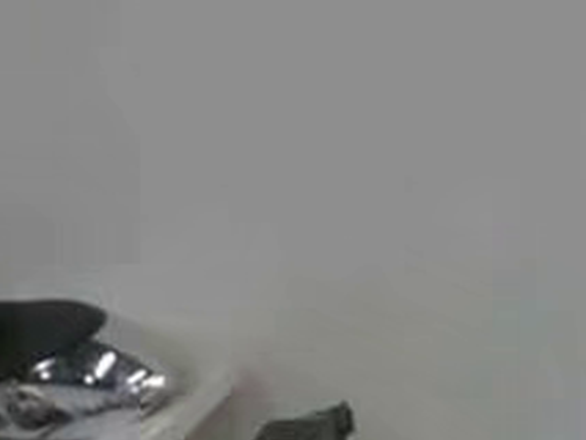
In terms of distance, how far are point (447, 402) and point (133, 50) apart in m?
0.372

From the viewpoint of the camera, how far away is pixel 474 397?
713 mm

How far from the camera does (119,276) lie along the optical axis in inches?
31.00

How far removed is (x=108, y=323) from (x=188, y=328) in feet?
0.201

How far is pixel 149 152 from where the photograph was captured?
0.761 m

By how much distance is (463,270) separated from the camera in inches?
27.48

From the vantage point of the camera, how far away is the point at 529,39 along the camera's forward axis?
65.2 centimetres

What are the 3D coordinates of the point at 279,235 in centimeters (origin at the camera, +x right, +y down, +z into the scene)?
(-0.8, 1.2, 74.0)

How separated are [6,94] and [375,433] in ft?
1.320

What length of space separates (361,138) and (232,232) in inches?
5.15

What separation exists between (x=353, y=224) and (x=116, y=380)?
213mm

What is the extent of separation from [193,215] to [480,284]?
0.236m

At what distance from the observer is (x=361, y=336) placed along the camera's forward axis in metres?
0.733

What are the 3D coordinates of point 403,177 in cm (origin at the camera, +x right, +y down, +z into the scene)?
(8.6, -3.3, 70.0)

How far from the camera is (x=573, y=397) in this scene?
2.256ft

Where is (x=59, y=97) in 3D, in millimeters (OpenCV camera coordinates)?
(-180, -98, 777)

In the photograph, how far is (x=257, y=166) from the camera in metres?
0.735

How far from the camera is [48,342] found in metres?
0.751
